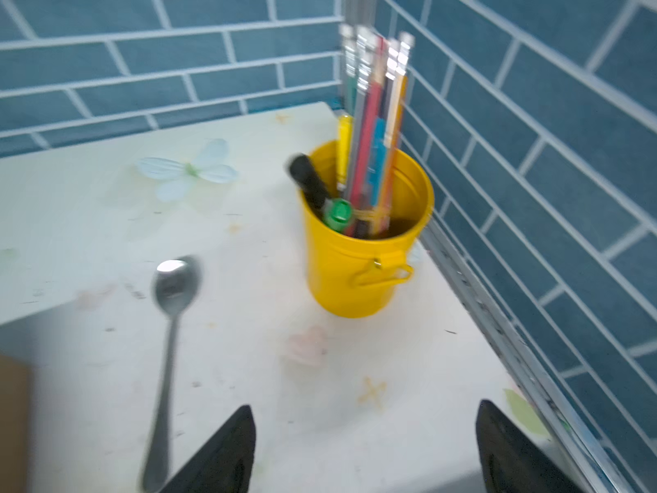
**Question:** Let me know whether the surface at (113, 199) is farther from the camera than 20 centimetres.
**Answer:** Yes.

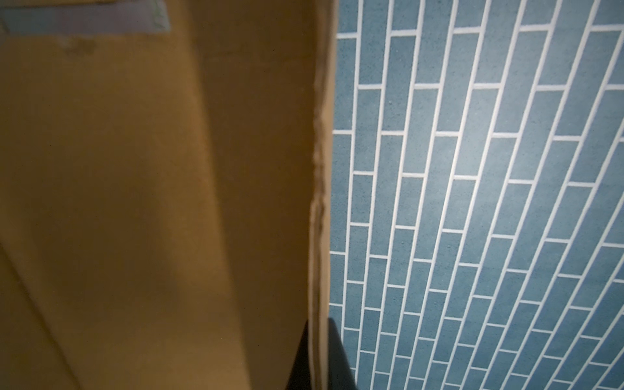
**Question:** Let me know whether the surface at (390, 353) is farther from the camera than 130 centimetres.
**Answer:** No.

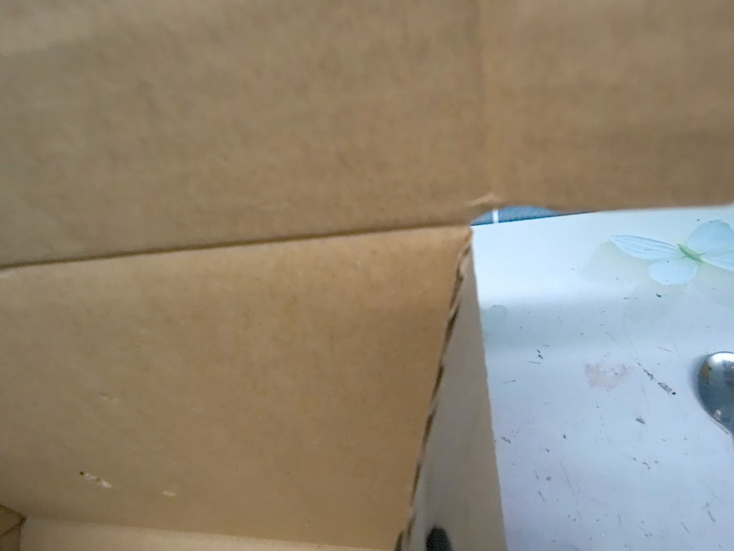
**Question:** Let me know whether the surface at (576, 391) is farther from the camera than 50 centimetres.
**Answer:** No.

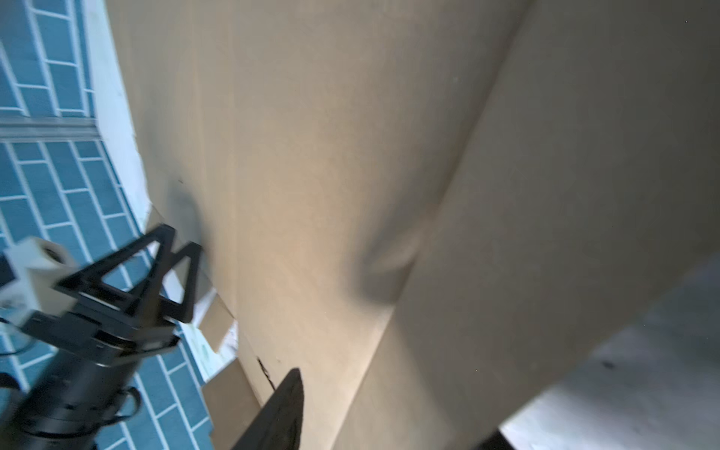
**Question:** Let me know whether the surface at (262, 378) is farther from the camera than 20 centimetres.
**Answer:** Yes.

